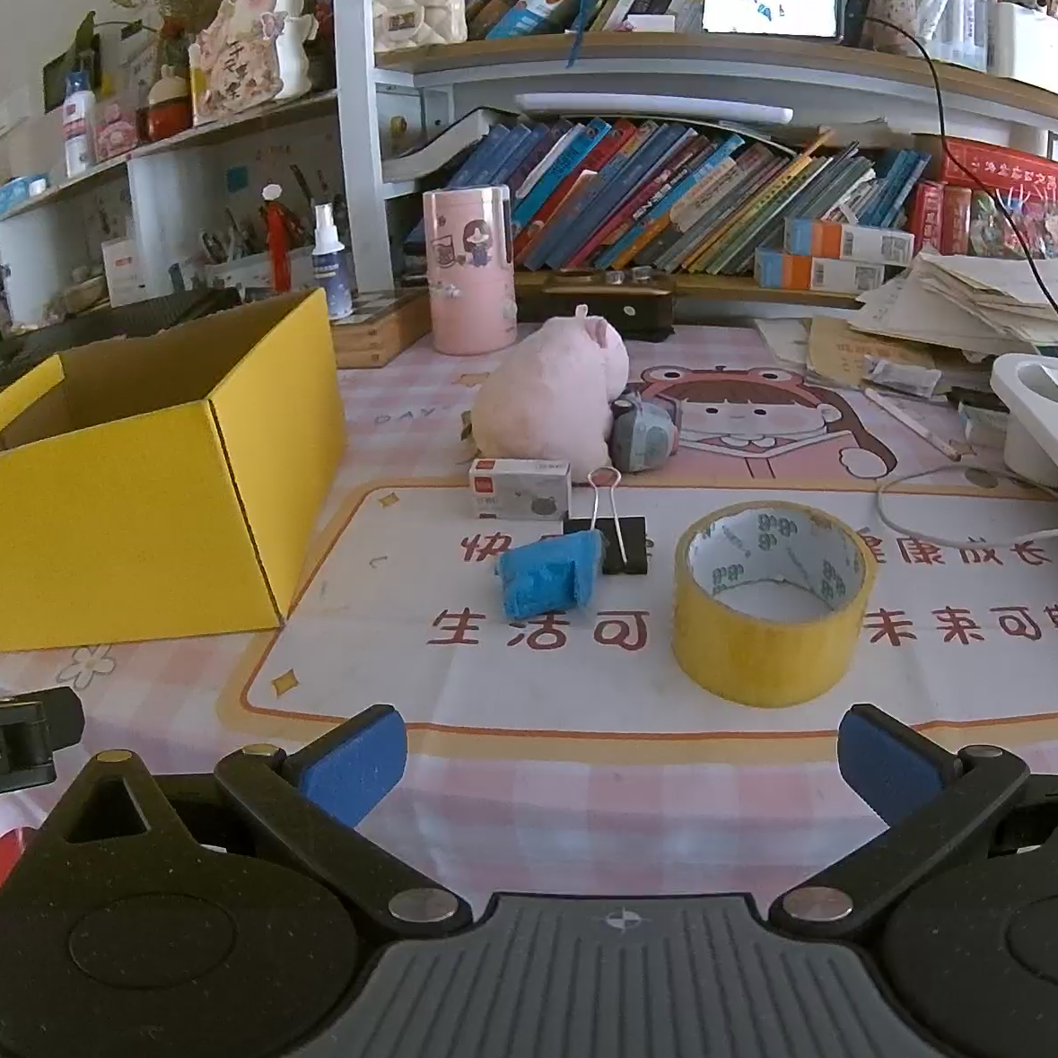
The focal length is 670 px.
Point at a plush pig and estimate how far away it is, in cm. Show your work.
Pixel: (550, 399)
Endpoints: (492, 370), (616, 401)
Size in the image = √((616 − 492)² + (401 − 370)²) = 128 px
True size ≈ 7.5 cm
Distance from the camera = focal length × true size ÷ size in the image = 670 × 7.5 ÷ 128 = 39.3 cm
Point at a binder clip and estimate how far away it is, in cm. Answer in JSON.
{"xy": [622, 538], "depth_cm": 32.8}
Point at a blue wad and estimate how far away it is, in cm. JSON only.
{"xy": [550, 574], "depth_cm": 29.3}
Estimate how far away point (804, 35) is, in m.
0.525
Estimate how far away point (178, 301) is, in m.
0.725
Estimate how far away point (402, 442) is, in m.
0.460
